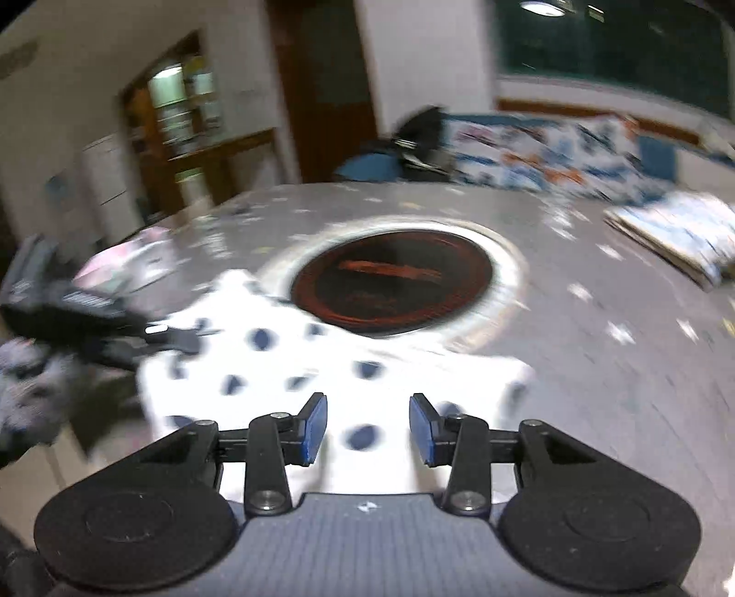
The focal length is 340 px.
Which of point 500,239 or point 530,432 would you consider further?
point 500,239

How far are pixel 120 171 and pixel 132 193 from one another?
20.34 inches

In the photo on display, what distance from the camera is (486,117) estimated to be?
1607 millimetres

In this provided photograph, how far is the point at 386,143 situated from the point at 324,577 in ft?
6.229

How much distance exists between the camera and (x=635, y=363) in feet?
0.704

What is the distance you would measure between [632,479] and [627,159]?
77.39 inches

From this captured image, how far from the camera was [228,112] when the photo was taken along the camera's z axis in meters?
2.611

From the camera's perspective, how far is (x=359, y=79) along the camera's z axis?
2.004m

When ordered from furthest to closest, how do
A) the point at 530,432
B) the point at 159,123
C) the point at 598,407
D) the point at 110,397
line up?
the point at 159,123, the point at 110,397, the point at 598,407, the point at 530,432

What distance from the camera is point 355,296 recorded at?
363 mm

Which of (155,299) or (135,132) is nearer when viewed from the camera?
(155,299)

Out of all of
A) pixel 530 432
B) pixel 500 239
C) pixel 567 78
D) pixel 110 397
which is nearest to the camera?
pixel 530 432

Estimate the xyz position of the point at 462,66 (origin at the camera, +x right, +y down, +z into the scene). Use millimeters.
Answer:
(591, -1538, 1608)

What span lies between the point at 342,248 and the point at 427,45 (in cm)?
201.4

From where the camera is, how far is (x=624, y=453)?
6.36 inches

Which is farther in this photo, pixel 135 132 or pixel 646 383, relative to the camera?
pixel 135 132

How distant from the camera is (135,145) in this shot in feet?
11.966

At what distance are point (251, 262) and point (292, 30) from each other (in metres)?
2.722

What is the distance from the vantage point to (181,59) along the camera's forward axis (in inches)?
96.50

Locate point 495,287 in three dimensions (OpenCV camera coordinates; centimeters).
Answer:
(13.4, -3.2, 33.3)

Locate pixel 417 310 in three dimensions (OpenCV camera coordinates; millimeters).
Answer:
(50, -8, 325)

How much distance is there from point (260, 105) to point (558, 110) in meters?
2.354

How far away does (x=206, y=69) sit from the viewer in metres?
2.383
